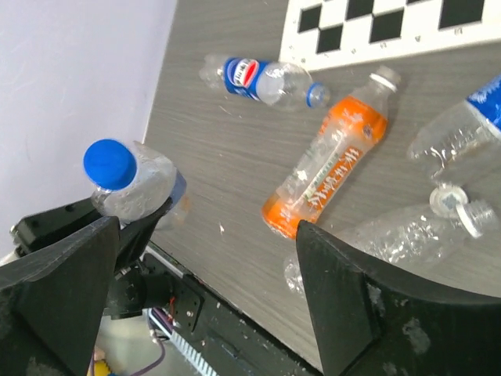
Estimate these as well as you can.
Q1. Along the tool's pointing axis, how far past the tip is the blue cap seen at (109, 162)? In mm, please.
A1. about 60 millimeters

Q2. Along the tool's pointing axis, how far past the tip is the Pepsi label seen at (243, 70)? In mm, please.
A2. about 355 millimeters

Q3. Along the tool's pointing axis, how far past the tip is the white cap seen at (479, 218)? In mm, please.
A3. about 74 millimeters

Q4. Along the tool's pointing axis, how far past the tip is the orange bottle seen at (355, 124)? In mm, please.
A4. about 193 millimeters

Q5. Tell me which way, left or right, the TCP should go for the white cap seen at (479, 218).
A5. right

